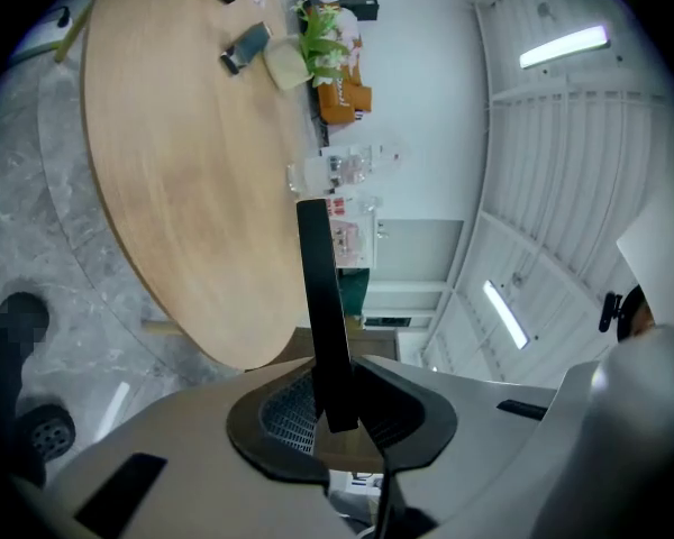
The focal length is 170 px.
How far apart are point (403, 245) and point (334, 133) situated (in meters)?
2.348

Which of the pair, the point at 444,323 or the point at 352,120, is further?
the point at 444,323

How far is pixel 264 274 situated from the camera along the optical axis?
0.301 m

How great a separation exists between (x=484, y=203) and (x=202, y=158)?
3.636 m

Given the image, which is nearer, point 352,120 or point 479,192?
point 352,120

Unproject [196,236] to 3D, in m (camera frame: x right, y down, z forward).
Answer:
(-0.155, -0.037, 0.154)

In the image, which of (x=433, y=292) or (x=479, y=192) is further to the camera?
(x=433, y=292)

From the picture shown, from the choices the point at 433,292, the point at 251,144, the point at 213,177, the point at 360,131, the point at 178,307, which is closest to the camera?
the point at 178,307

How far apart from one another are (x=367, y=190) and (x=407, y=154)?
0.852 metres

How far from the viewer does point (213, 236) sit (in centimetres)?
18.0

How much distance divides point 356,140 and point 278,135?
2.664 meters

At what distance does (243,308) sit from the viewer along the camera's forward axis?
24.2 cm

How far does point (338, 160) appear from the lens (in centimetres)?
33.9

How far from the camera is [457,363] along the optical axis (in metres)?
2.999

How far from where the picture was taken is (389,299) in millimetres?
4026

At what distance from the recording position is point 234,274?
0.219 meters

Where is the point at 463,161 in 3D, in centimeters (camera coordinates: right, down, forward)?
(203.7, -175.6, 211.0)

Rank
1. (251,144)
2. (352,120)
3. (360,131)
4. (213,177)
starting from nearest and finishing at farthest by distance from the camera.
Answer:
(213,177)
(251,144)
(352,120)
(360,131)

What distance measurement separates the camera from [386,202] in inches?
108.87

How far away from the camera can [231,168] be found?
192 millimetres

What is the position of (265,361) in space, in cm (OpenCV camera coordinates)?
(-14.0, 18.1, 29.5)

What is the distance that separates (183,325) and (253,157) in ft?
0.849

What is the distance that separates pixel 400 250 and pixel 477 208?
1.688m
